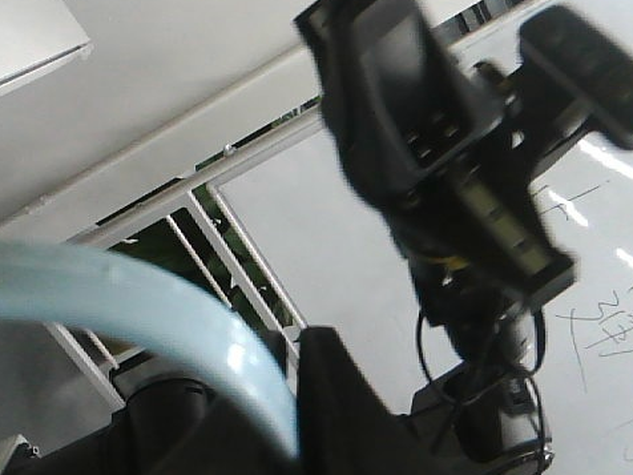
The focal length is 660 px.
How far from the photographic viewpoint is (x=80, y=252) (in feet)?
0.27

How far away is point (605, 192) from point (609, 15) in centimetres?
29.9

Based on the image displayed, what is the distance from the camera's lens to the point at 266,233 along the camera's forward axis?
1.22 m

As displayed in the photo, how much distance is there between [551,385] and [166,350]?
4.421 ft

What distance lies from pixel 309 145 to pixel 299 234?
170 millimetres

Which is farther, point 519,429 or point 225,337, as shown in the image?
point 519,429

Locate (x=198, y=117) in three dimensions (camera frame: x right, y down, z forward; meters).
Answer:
(-0.258, -0.263, 1.427)

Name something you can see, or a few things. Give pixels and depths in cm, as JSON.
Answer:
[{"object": "basket", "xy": [87, 290], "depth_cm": 7.9}]

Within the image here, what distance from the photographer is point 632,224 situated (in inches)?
46.91

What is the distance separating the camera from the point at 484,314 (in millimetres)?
399

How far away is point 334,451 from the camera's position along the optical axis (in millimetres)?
80

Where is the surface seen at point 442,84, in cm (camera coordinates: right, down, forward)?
(4.9, -6.0, 25.7)

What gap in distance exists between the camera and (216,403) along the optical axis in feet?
0.29

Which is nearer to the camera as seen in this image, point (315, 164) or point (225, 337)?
point (225, 337)

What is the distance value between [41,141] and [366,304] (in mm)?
774

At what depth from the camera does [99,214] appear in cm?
149.6

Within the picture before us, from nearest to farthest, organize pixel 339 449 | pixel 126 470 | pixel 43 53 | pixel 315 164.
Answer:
pixel 339 449 → pixel 126 470 → pixel 43 53 → pixel 315 164

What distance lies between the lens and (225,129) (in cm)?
144.2
